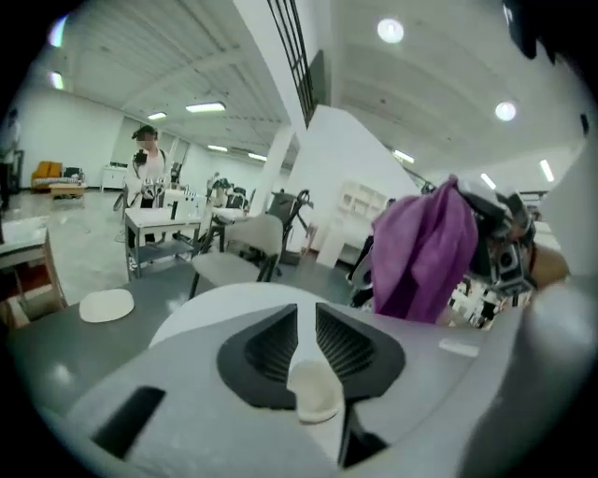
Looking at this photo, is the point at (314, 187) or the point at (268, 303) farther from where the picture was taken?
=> point at (314, 187)
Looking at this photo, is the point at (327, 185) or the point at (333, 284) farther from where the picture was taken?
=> point at (327, 185)
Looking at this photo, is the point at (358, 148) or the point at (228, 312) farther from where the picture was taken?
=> point at (358, 148)
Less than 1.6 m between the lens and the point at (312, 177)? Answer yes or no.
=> No
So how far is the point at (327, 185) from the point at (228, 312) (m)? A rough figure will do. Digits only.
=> 3.3
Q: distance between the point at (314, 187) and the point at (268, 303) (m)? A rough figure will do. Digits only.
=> 3.2
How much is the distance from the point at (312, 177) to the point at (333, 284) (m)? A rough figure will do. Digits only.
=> 2.4
